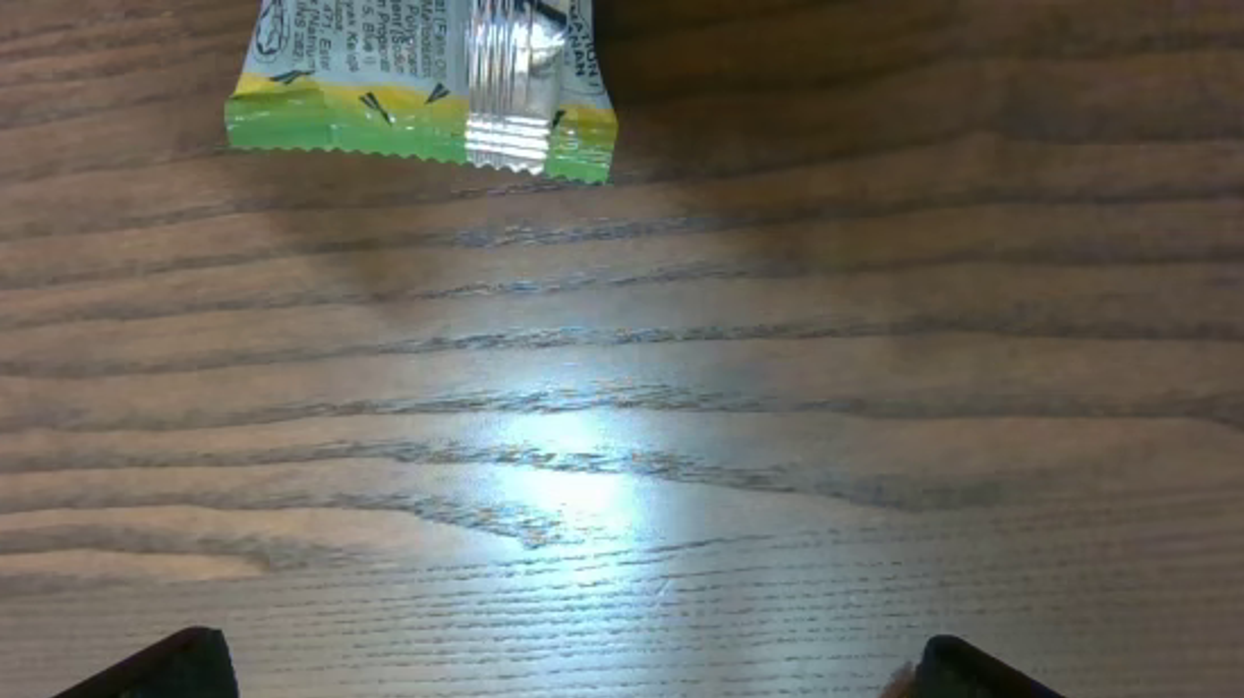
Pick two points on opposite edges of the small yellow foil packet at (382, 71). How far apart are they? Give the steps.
Actual size ≈ 5.1 cm
Edges: (247, 58), (606, 93)
Size in the image = √((606 - 247)² + (93 - 58)²) = 361 px
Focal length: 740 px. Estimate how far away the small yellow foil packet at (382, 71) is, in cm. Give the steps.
Depth = focal length · actual size / size in the image = 740 · 5.1 / 361 = 10.5 cm
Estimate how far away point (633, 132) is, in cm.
12.2
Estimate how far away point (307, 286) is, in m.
0.138
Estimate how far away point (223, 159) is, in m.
0.129
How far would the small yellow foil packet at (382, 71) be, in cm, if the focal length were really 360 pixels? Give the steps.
Depth = focal length · actual size / size in the image = 360 · 5.1 / 361 = 5.1 cm
